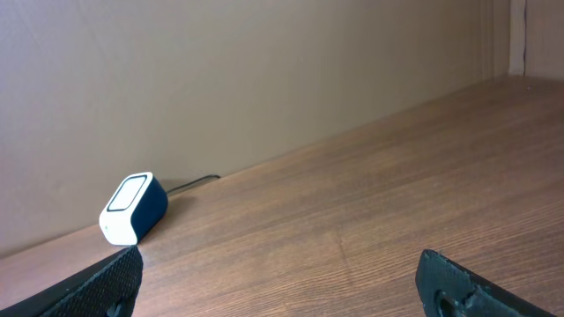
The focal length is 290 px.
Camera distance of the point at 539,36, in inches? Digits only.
21.2
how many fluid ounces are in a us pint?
16 fluid ounces
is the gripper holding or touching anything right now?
no, nothing
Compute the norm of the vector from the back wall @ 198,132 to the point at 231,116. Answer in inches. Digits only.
3.1
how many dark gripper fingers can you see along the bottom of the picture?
two
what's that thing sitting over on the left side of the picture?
it's a small boxy object with rounded corners, dark blue on the side with a pale, whitish front.
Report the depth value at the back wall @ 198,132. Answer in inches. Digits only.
23.7
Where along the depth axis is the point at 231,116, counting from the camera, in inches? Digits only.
23.4
